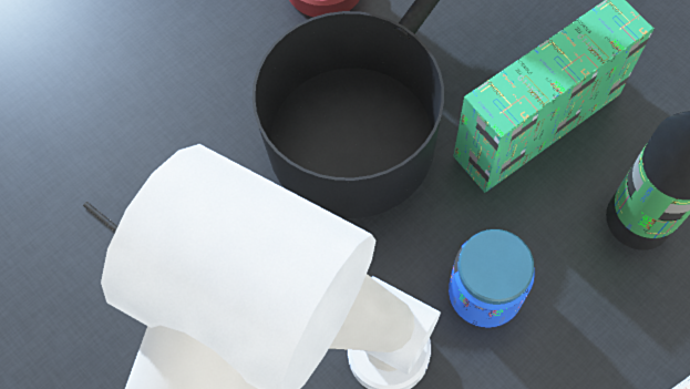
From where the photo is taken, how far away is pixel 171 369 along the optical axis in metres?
0.299

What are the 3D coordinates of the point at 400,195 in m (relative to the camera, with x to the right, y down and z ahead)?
(0.061, 0.001, 0.976)

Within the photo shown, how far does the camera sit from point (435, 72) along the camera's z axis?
3.092 feet

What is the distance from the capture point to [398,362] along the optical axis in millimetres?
794

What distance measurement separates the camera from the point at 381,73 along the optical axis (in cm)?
106.2

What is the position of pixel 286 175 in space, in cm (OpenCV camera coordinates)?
(-6.2, -2.0, 95.1)

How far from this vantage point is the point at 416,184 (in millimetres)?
992

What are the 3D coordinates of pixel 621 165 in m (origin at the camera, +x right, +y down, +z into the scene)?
(0.320, -0.033, 1.010)

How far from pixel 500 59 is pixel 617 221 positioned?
25.1 cm

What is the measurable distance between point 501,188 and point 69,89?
0.520m

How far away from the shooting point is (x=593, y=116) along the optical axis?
1.035 metres

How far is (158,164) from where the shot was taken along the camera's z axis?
103.1cm

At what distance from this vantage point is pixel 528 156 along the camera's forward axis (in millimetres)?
1001

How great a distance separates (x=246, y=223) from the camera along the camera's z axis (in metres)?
0.291
